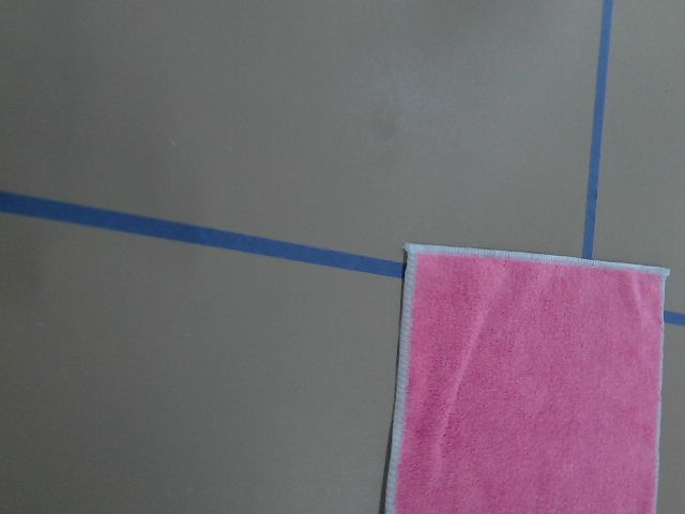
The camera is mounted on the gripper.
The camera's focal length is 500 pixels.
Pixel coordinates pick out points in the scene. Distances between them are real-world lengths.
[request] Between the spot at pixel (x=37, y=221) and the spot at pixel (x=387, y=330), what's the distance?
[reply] 202 mm
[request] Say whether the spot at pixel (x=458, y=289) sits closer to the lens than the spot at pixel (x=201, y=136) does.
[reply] no
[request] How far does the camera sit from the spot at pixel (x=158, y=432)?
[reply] 262 mm
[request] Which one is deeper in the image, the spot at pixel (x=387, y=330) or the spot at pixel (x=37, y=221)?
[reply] the spot at pixel (x=387, y=330)
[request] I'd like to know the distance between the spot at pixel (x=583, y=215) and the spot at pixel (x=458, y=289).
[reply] 126 mm
